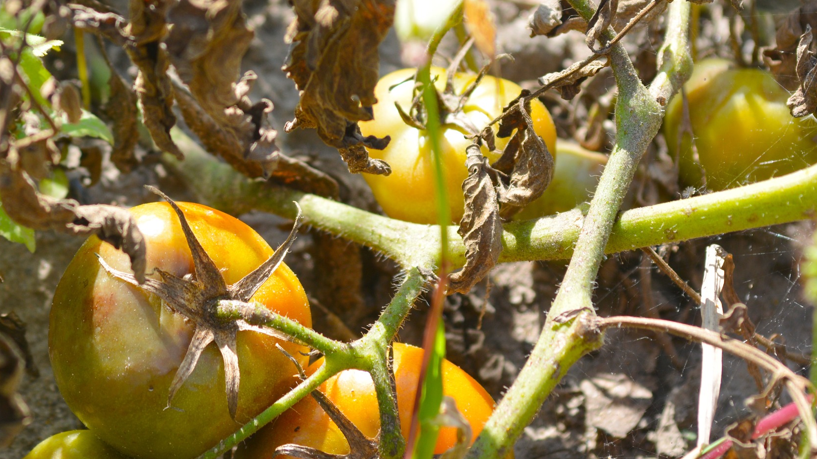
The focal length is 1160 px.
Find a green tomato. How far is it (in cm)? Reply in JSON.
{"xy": [155, 341], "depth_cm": 27.9}
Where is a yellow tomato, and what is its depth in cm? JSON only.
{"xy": [454, 144], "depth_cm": 33.3}
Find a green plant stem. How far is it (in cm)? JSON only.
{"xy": [330, 368], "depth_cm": 27.6}
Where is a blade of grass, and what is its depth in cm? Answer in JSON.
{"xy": [430, 360], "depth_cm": 24.0}
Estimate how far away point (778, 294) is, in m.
0.373
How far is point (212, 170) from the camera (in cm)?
35.9
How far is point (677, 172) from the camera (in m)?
0.364
